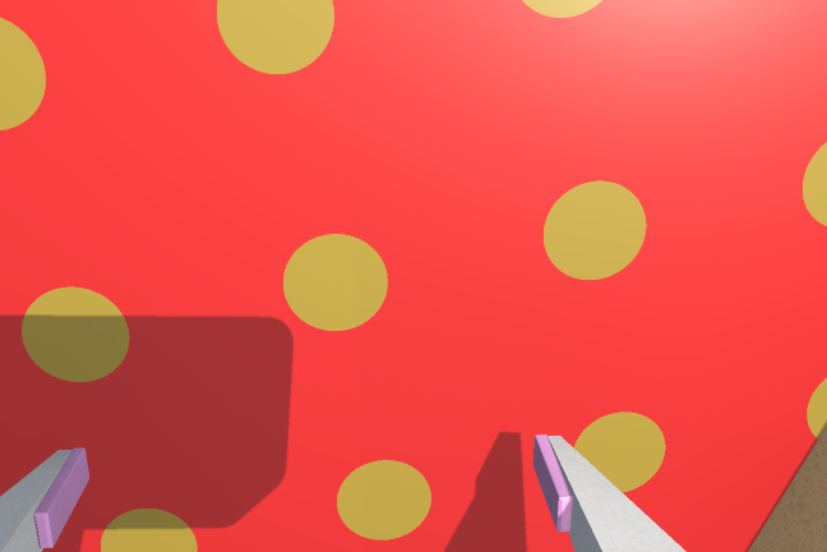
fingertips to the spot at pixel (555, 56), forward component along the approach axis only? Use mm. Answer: Roughly 14 millimeters
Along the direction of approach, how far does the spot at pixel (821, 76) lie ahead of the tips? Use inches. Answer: Roughly 0.6 inches
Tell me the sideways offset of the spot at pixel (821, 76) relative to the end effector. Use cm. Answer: 9.4 centimeters right
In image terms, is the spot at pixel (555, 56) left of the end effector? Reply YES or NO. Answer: NO
